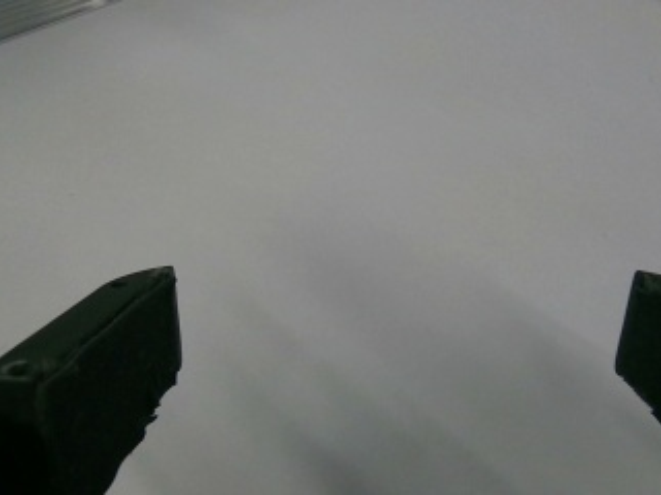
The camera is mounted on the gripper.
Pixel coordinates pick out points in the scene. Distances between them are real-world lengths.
### For the log: distance between the point at x=32, y=50 and the point at x=428, y=234?
About 27.7 cm, straight-line.

### For the log: distance between the point at x=133, y=372 and the point at x=182, y=298?
About 9.4 cm, straight-line.

### For the log: distance between the point at x=36, y=384 and the point at x=158, y=145?
About 18.6 cm, straight-line.

### For my depth test, please say which of the point at x=32, y=50 and the point at x=428, y=234 is the farther object.
The point at x=32, y=50 sits farther back.

### Who's closer to the camera, the point at x=182, y=298 or the point at x=133, y=372?
The point at x=133, y=372 sits closer.

